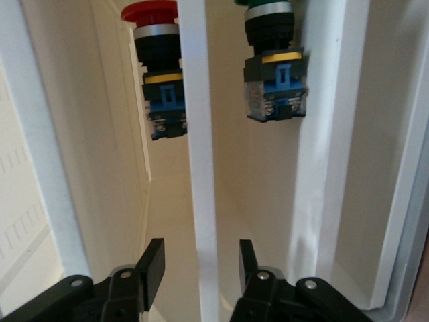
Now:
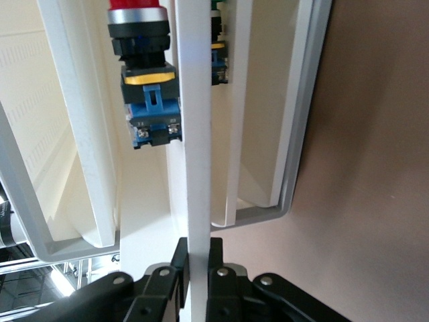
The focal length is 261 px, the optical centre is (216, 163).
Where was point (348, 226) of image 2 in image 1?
out of view
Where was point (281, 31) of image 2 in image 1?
[385, 35]
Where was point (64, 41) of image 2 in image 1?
[22, 41]
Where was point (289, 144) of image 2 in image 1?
[406, 210]
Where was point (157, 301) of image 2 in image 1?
on the gripper
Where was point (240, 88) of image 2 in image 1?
[343, 121]
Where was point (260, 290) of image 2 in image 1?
on the gripper
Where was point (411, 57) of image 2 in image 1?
out of view
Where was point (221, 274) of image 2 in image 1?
on the gripper
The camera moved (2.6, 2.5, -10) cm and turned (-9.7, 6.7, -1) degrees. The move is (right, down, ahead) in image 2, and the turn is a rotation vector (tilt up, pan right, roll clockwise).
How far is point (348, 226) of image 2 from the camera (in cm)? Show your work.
Match in image 1: out of view, so can't triangulate
Depth ~ 23.6 cm
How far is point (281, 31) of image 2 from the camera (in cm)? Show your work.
Match in image 1: (385, 35)
Lens distortion: small
Corrected for the turn = (385, 35) rotated by (9.7, -6.7, 1) degrees = (361, -11)
Disparity in x = 361 - 281 = 80 px
Pixels from centre = 361 - 216 = 145 px
Depth = (focal length * move right - pixels from centre * move ahead) / disparity = (261 * 2.6 - 145 * (-10)) / 80 = (678.6 - (-1450)) / 80 = 2128.6 / 80 = 26.6 cm
